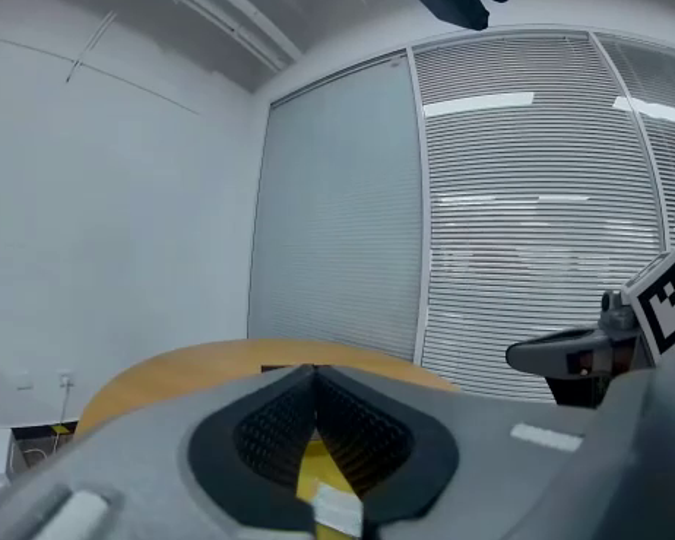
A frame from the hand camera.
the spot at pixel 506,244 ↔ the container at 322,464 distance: 940 millimetres
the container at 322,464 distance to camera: 306 millimetres
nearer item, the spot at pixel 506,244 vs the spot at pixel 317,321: the spot at pixel 506,244
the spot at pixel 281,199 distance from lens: 1346 millimetres
